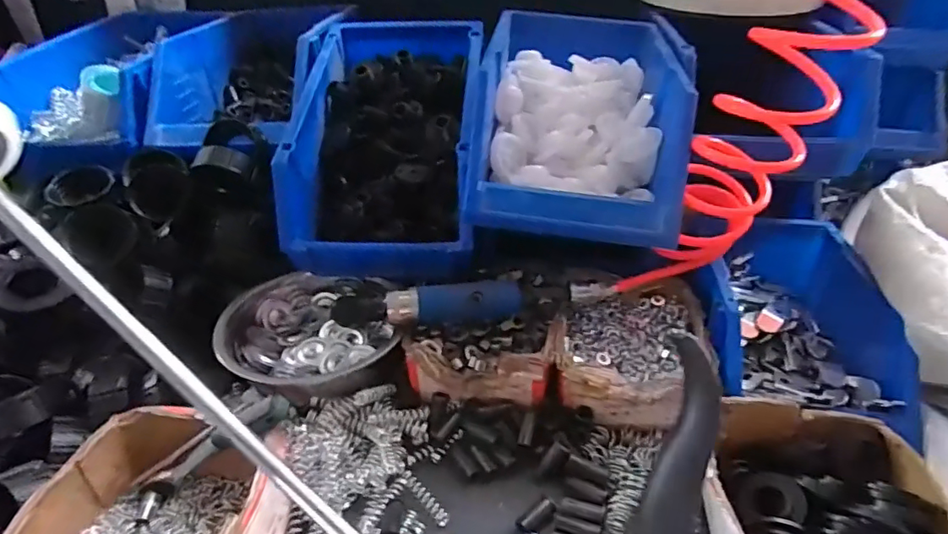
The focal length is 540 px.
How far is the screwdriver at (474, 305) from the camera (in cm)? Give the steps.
Edge pixels: (331, 316), (615, 289)
True size across the view ≈ 27.4 cm
Apparent size = sqrt((615 - 331)^2 + (316 - 289)^2) = 285 px
Distance = focal length * true size / apparent size = 540 * 27.4 / 285 = 51.9 cm
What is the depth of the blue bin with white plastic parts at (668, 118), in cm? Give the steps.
Edge pixels: (595, 17), (566, 238)
True size across the view ≈ 24.5 cm
Apparent size = sqrt((595 - 566)^2 + (238 - 17)^2) = 223 px
Distance = focal length * true size / apparent size = 540 * 24.5 / 223 = 59.3 cm
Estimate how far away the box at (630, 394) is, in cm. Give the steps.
Edge pixels: (553, 355), (717, 356)
True size across the view ≈ 16.0 cm
Apparent size = sqrt((717 - 553)^2 + (356 - 355)^2) = 164 px
Distance = focal length * true size / apparent size = 540 * 16.0 / 164 = 52.7 cm
